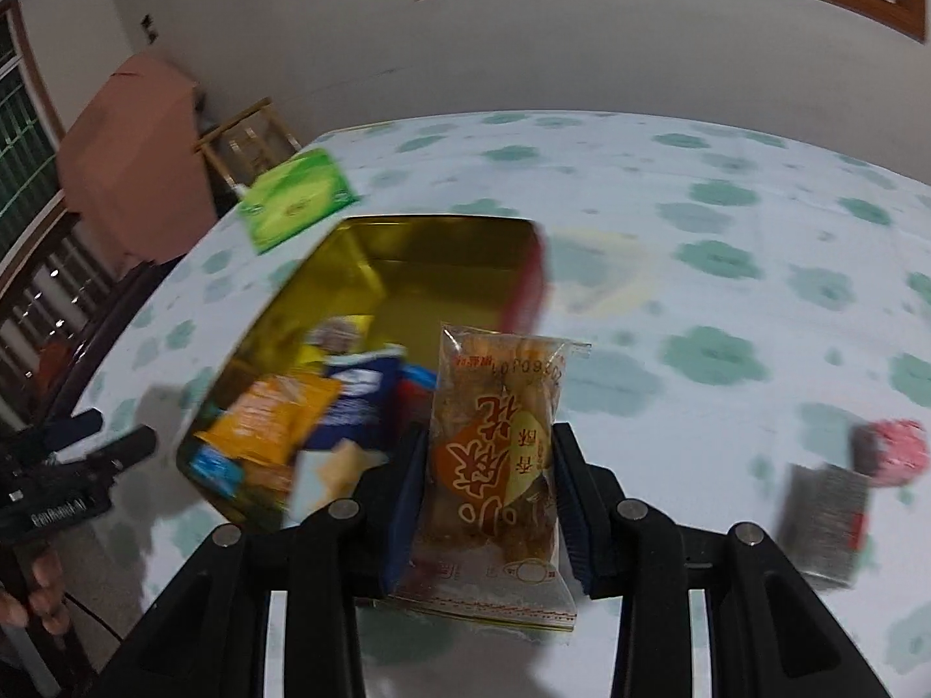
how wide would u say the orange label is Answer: around 3.0 cm
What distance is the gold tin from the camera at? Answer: around 29.6 cm
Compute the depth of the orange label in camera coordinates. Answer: around 10.2 cm
